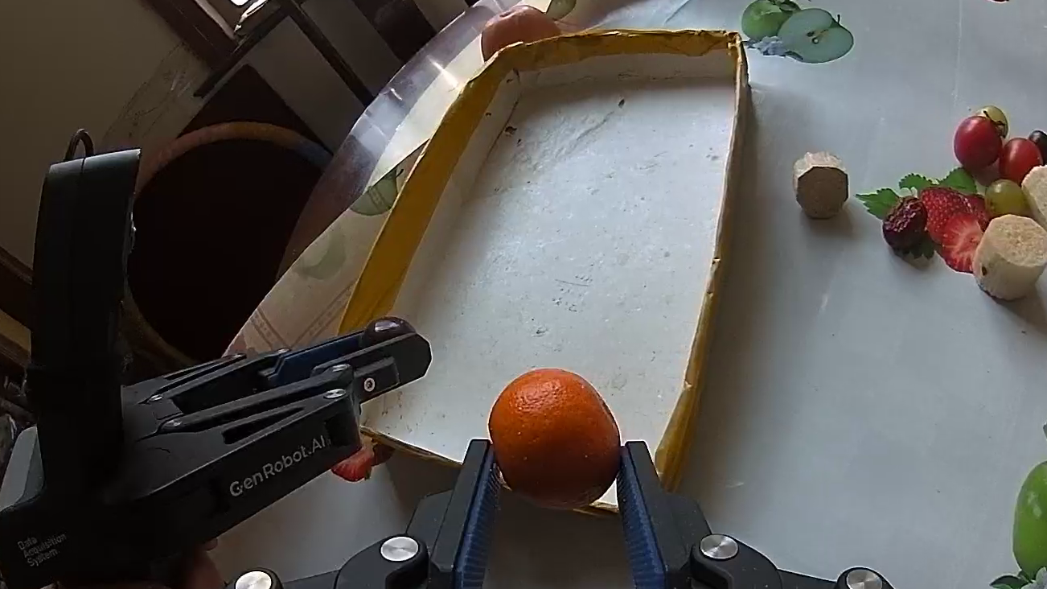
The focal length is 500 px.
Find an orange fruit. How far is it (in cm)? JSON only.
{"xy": [556, 442], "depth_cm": 10.4}
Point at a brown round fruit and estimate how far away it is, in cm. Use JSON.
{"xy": [516, 25], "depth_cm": 34.0}
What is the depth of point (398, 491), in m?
0.26
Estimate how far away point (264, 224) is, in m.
1.18
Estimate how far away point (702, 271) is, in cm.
23.6
